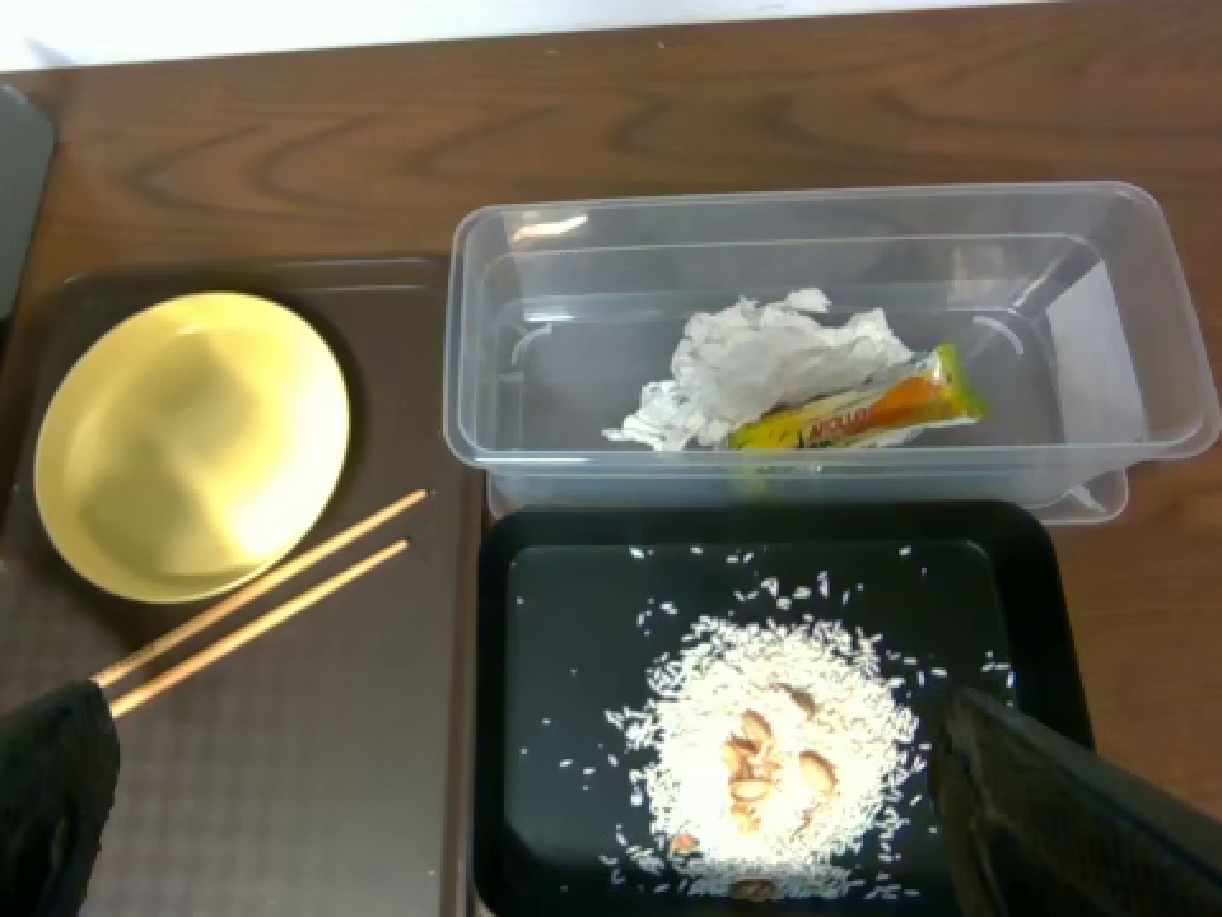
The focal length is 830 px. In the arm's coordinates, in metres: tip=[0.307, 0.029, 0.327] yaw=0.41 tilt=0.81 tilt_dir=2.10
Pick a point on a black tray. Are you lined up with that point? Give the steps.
Black tray: pixel (958, 599)
Going straight down, the gripper lands at: (597, 773)
Gap right in the image ≈ 0.181 m
Gap up in the image ≈ 0.081 m
Image right, in the arm's axes = (cos(yaw), sin(yaw)) = (cos(0.41), sin(0.41)) = (0.917, 0.399)
Image up, in the arm's axes = (-sin(yaw), cos(yaw)) = (-0.399, 0.917)
Move = gap right · image right + gap up · image up = 0.181 · (0.917, 0.399) + 0.081 · (-0.399, 0.917) = (0.134, 0.146) m
Target = tip + move = (0.307, 0.029) + (0.134, 0.146) = (0.441, 0.175) m
Distance to move = √(0.134² + 0.146²) = 0.198 m
Lined up (within 0.02 m)? 0.198 ≥ 0.02, so no
